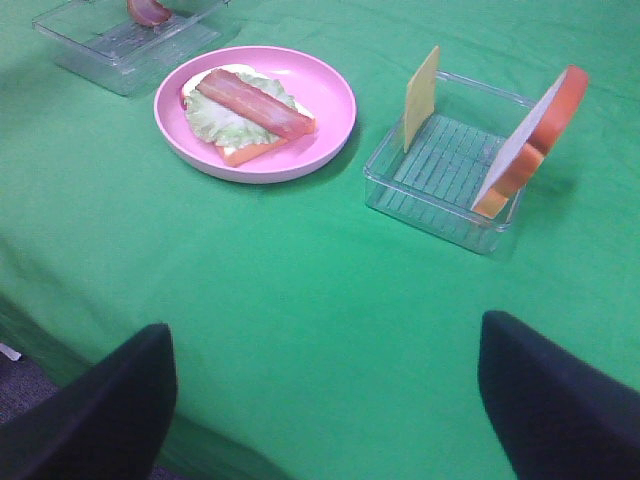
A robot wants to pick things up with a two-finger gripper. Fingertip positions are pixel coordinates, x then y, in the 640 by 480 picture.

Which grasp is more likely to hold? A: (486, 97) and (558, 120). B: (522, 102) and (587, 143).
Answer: B

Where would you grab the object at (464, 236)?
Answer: [[535, 94], [586, 111]]

